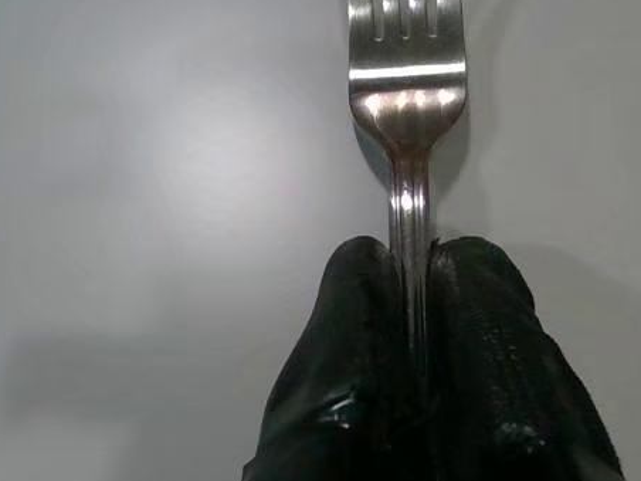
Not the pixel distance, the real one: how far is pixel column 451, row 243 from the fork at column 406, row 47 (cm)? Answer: 4.1
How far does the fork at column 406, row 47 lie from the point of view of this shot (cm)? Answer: 11.0
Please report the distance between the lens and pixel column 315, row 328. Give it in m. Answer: 0.078
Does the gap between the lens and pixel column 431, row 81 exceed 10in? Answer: no
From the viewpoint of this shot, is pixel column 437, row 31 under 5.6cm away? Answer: no
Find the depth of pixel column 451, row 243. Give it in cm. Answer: 9.6
